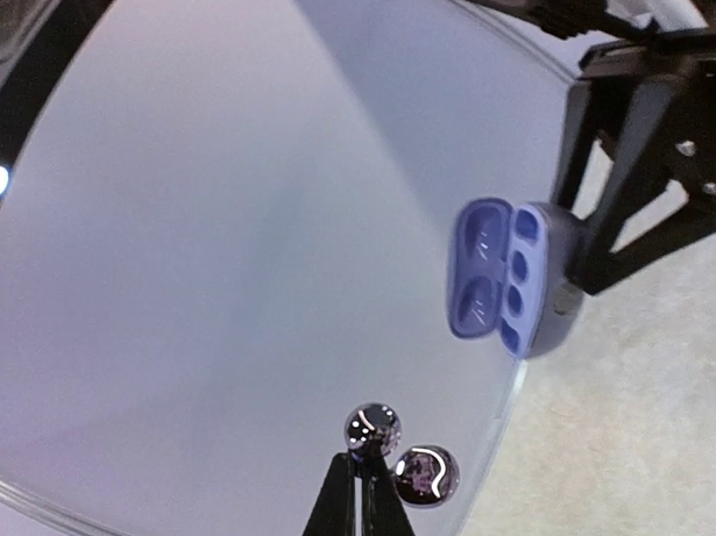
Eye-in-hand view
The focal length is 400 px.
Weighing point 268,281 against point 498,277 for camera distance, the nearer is point 498,277.
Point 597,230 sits 5in from the camera.
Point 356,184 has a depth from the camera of 25in.
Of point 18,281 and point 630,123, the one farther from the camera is point 18,281.
